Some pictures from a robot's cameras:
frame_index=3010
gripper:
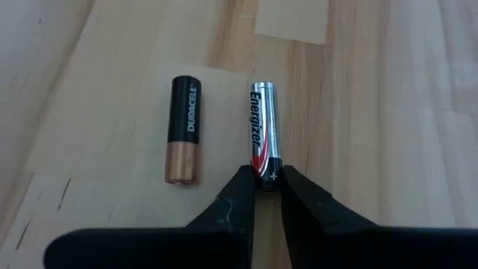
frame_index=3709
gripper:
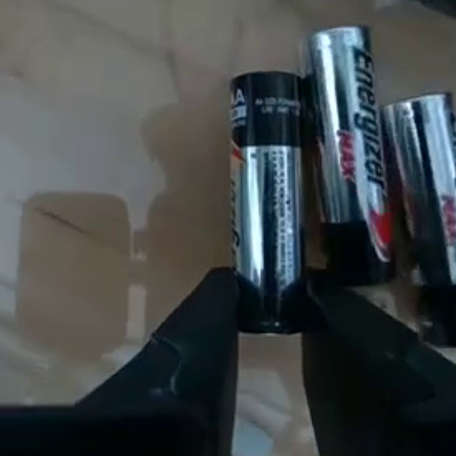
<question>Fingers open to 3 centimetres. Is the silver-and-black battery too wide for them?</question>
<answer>Nope.</answer>
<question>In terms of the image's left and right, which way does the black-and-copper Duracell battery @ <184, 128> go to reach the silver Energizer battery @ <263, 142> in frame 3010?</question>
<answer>Right.</answer>
